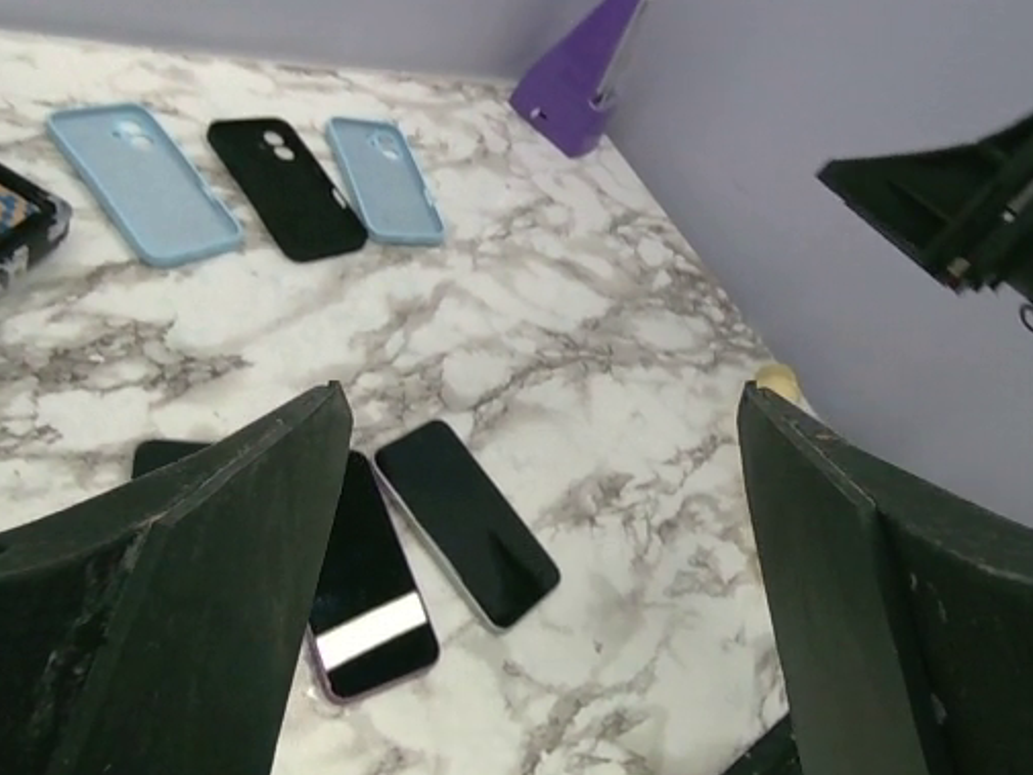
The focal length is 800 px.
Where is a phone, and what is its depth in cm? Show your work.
Pixel: (432, 473)
Opposite edges: (403, 437), (531, 607)
Apparent size = √((531 − 403)² + (607 − 437)²) = 213 px
Physical size ≈ 14.3 cm
Distance = focal length × physical size ÷ apparent size = 800 × 14.3 ÷ 213 = 53.7 cm
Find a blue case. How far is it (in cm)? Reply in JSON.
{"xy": [150, 191], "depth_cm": 58.5}
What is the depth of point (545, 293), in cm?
75.4
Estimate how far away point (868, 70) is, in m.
0.824
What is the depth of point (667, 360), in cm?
78.5
